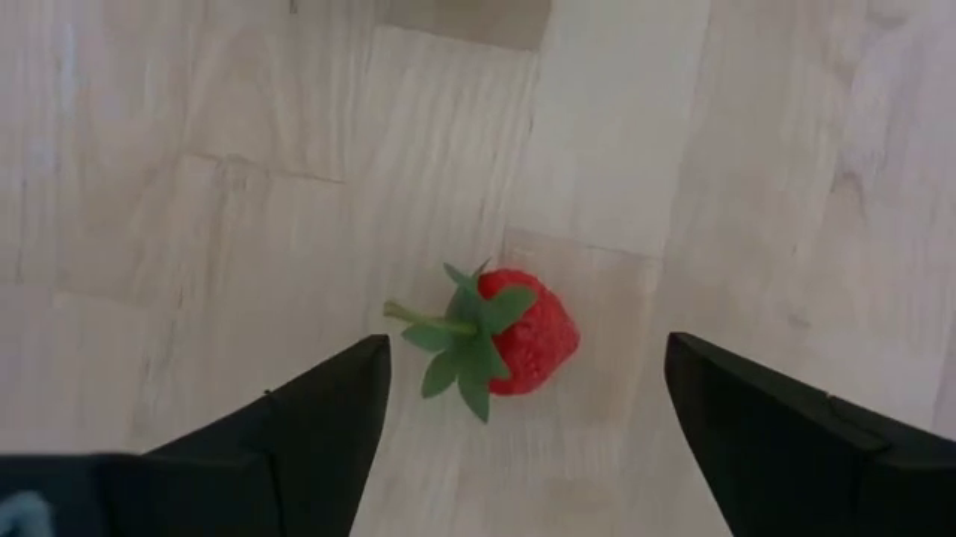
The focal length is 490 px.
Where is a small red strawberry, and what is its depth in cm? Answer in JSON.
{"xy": [502, 337], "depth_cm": 11.3}
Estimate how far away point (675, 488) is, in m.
0.144
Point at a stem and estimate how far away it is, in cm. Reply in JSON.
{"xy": [396, 311], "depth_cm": 13.5}
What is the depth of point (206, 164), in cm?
13.4
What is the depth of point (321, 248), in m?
0.137
